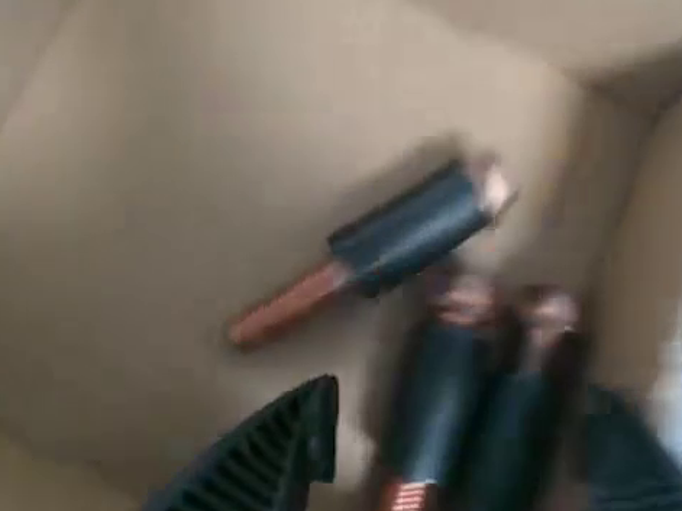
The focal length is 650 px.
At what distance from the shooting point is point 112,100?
170 millimetres

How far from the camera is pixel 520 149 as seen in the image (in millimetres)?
168

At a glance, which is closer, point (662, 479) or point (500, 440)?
point (662, 479)

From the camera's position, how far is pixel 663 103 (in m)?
0.163

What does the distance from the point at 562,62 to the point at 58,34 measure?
128mm

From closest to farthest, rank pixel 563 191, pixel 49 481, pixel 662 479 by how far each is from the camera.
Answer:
pixel 662 479, pixel 49 481, pixel 563 191

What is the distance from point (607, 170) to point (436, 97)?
0.049 m

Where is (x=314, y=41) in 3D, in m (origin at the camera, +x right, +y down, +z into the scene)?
(-0.007, -0.055, 0.172)

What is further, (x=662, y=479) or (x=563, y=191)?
(x=563, y=191)

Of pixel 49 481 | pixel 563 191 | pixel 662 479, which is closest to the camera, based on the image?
pixel 662 479

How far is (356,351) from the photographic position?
159mm

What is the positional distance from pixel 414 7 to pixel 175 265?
0.090 m

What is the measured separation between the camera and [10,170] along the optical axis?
0.539 ft

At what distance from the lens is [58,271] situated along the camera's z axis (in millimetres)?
161

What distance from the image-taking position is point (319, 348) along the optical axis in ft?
0.521

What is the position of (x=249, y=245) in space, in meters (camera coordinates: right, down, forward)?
(-0.022, -0.002, 0.163)

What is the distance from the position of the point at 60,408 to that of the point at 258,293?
0.052m

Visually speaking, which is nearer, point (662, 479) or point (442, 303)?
point (662, 479)

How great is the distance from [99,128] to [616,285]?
0.132 meters

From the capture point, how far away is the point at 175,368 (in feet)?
0.516

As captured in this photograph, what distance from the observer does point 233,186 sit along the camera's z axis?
6.52 inches

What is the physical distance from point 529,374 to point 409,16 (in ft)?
0.319

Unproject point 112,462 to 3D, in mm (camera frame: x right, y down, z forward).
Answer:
(-52, 47, 153)
